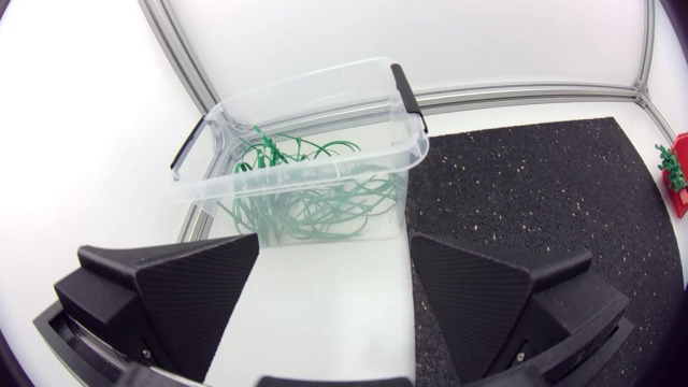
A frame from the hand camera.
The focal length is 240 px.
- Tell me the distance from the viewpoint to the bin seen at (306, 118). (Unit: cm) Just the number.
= 50.6
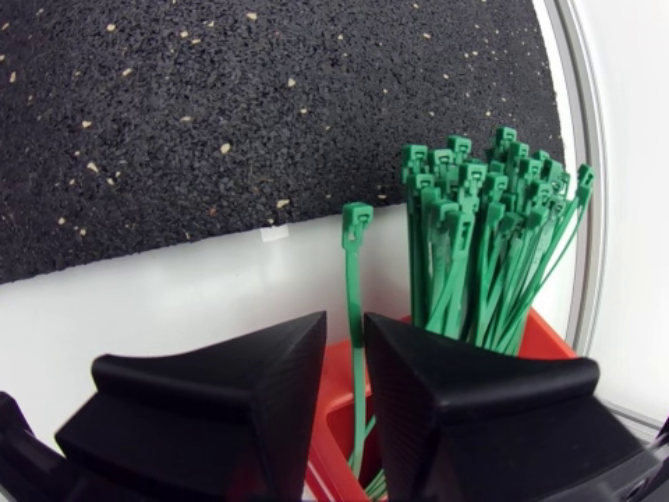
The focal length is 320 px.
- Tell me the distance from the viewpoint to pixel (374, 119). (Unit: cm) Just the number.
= 16.3
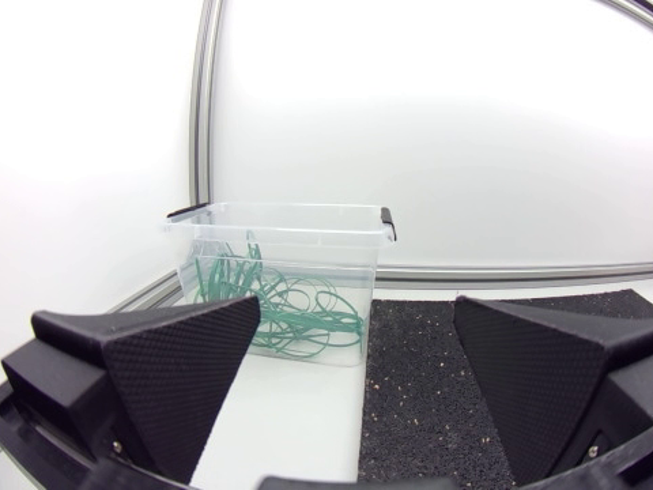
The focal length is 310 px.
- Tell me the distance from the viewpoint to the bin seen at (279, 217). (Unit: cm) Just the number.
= 48.9
